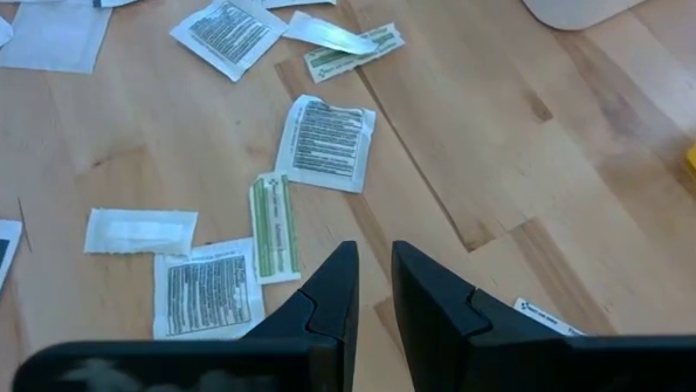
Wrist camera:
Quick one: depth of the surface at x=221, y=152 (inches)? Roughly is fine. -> about 9 in
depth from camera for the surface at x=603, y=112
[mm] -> about 222 mm
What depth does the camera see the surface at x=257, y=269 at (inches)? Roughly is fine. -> about 8 in
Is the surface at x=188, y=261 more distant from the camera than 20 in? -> no
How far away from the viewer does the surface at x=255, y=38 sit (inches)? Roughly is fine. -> about 9 in
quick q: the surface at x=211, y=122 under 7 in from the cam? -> no
